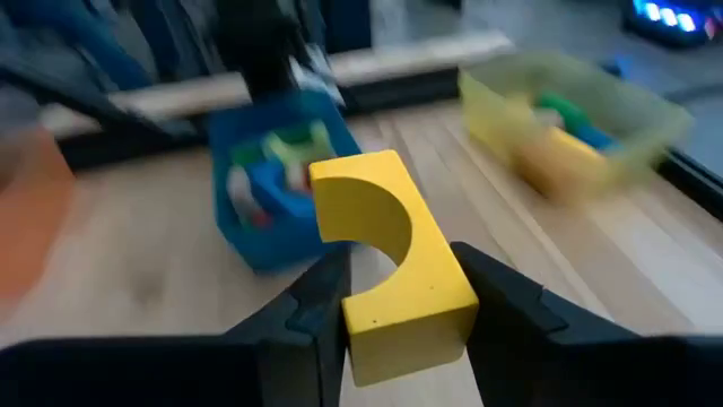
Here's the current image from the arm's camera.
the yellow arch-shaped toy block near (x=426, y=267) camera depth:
8.8 cm
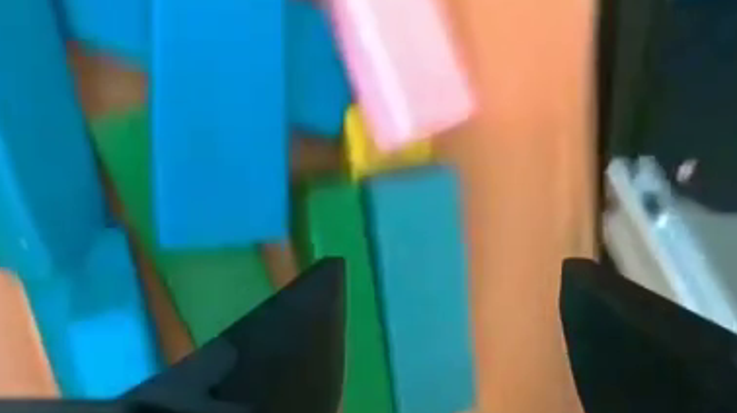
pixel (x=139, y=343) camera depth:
11.0 cm
